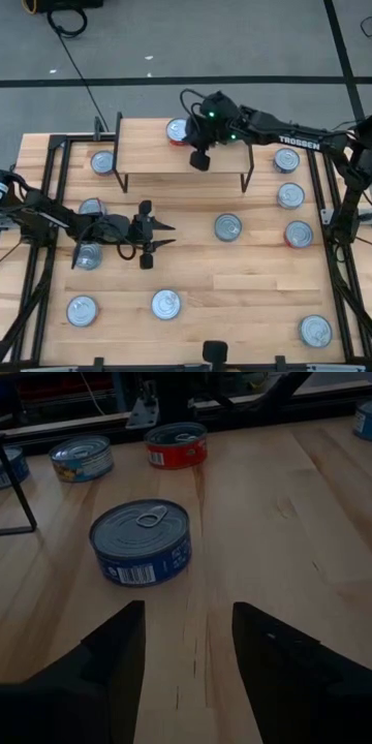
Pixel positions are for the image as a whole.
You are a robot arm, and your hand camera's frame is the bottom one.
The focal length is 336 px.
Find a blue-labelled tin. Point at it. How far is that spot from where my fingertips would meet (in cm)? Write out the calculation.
Where the fingertips would meet: pixel (194, 619), depth ≈ 11.0 cm
Blue-labelled tin: pixel (139, 541), depth ≈ 26.5 cm
Forward = object depth - fingertip depth = 26.5 - 11.0 = 15.5 cm
Right of the fingertips ≈ -2.8 cm
Down from the fingertips ≈ -3.4 cm
Distance = √(forward² + right² + down²) = √(15.5² + (-2.8)² + (-3.4)²) = 16.1 cm
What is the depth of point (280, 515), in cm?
32.0
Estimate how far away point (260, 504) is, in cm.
33.8
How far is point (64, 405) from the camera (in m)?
3.154
